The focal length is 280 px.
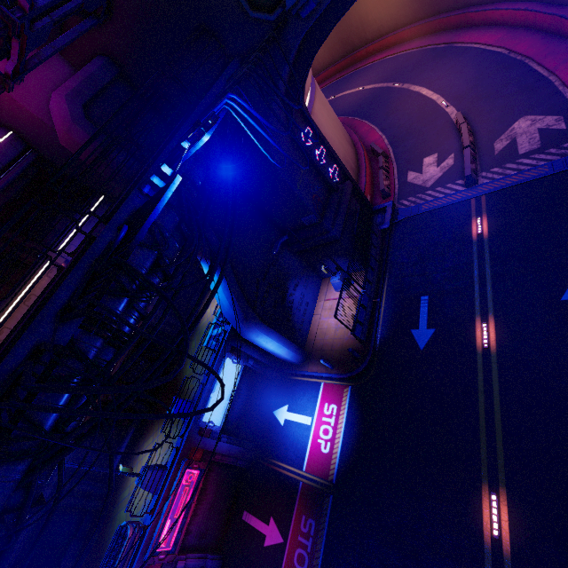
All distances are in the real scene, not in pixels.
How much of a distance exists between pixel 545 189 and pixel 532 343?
8.00 m

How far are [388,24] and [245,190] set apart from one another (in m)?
35.4

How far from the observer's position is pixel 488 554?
8.74m

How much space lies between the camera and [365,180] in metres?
21.5

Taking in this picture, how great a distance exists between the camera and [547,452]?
908 centimetres

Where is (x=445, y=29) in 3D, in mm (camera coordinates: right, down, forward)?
(16307, -25600, 28594)

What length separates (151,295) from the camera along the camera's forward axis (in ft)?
24.3

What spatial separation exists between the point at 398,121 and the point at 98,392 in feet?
98.3

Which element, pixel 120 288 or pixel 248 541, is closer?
pixel 120 288

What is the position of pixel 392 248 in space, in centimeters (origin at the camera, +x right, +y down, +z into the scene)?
(687, -227, 1795)

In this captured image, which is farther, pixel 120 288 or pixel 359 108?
pixel 359 108

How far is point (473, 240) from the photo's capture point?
576 inches

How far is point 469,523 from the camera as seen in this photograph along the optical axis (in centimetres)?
935

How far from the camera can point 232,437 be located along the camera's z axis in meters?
16.2

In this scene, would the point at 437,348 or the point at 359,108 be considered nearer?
the point at 437,348

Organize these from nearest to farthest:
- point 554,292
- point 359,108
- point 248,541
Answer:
point 554,292
point 248,541
point 359,108

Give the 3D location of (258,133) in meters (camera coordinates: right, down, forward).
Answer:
(-1.12, -6.65, 12.55)

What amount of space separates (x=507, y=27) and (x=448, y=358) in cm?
2729

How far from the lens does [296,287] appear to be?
18.3 metres

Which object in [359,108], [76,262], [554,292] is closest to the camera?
[76,262]

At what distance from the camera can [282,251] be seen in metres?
17.8

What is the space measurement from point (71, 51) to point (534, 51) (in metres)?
27.0

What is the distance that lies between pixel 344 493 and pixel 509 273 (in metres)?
12.1
